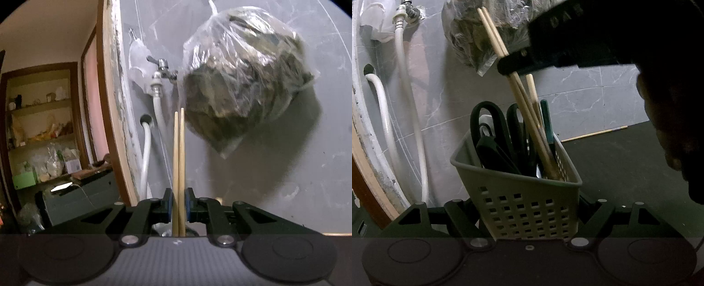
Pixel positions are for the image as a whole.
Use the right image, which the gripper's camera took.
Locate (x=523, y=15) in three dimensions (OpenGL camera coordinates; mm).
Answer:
(-8, 222, -239)

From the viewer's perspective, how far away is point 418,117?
1.304 ft

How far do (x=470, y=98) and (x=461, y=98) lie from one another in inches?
1.00

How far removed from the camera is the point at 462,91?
1.303 ft

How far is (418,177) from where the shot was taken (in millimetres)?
455

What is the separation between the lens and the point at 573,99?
1.484 feet

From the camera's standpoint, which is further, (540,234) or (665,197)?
(665,197)

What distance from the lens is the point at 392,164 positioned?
0.23m

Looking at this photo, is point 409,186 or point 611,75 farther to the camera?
point 611,75

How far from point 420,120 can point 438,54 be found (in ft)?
0.60

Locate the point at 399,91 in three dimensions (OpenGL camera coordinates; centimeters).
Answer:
(-35.1, 14.6, -35.5)

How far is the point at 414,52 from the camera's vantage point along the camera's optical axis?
1.084ft

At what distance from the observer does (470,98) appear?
1.339ft

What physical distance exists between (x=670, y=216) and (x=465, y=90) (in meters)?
0.50

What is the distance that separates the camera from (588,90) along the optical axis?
44.9 centimetres

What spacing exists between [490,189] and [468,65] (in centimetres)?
28.9

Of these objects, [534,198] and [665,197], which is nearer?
[534,198]
